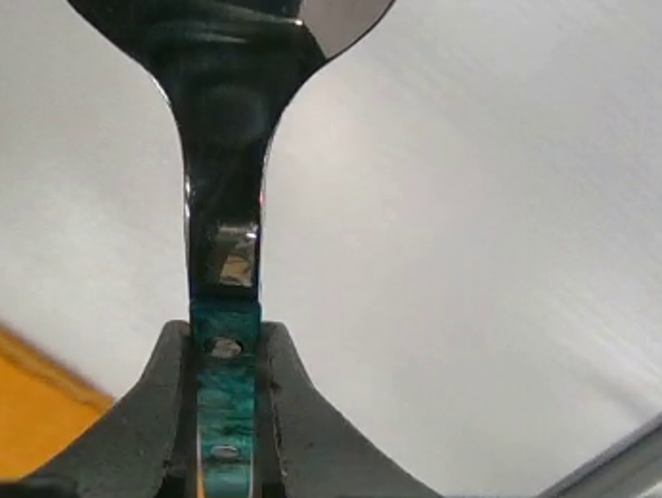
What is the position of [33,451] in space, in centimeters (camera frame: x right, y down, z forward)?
(-12.1, 8.2, 29.5)

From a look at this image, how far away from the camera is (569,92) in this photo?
232 millimetres

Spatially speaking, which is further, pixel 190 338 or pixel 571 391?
pixel 571 391

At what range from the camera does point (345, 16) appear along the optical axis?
98 mm

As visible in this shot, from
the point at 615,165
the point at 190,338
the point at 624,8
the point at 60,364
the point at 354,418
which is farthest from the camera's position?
the point at 354,418

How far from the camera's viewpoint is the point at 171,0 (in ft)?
0.310

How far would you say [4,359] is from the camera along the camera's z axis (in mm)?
271

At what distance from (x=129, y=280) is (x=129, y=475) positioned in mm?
189

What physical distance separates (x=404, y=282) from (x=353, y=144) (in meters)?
0.055

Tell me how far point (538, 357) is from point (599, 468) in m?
0.067

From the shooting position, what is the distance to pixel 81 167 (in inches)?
9.23

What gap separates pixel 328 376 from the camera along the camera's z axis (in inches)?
11.12

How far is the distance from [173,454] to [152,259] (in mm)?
176

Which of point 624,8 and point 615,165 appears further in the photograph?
point 615,165

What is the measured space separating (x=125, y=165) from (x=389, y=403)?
0.135 meters

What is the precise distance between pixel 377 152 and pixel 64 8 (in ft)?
0.340

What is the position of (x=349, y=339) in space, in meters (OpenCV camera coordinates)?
(0.006, 0.033, 0.275)

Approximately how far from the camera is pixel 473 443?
0.304m

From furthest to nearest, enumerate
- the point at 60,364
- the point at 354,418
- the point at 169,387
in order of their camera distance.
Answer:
the point at 354,418, the point at 60,364, the point at 169,387

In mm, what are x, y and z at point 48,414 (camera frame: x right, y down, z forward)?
(-111, 65, 285)

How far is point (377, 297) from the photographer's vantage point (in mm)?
266

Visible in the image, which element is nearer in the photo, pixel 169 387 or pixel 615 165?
pixel 169 387

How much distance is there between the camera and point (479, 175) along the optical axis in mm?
244
